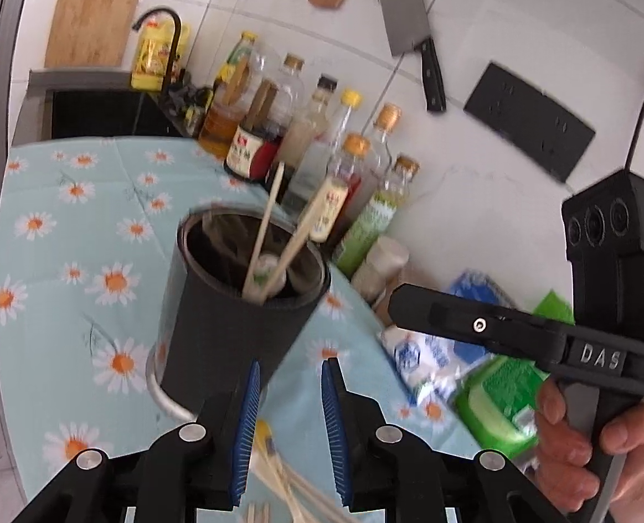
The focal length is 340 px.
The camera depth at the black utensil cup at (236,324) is 19.1 centimetres.
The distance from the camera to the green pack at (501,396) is 38.1 centimetres.
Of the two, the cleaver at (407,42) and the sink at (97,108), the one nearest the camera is the cleaver.
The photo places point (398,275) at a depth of 46.8 centimetres.
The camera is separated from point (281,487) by 24.7 centimetres.
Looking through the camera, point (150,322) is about 32.1 centimetres away.
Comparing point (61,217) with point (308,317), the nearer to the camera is point (308,317).
